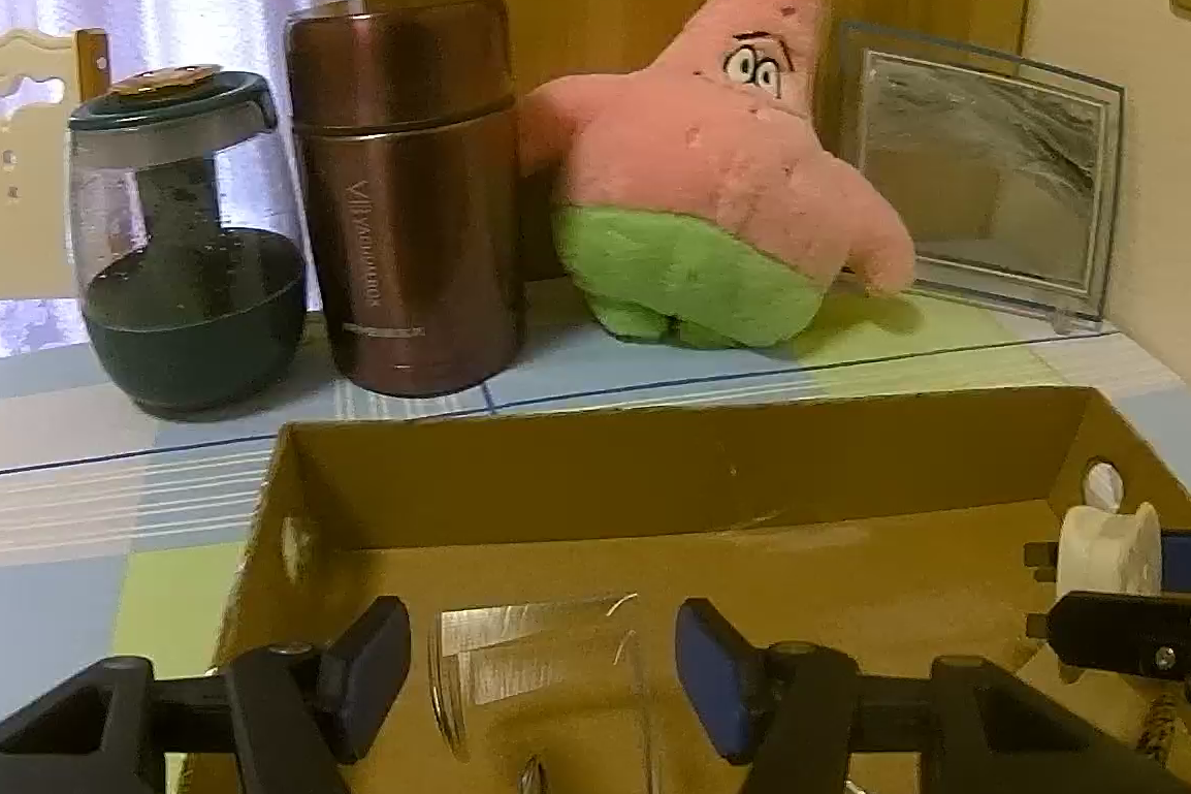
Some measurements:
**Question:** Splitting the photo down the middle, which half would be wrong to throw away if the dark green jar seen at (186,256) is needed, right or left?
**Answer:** left

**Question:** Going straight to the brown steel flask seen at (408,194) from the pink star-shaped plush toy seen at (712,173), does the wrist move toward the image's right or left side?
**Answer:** left

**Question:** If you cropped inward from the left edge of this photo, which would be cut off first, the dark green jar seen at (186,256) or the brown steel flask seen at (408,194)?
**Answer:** the dark green jar

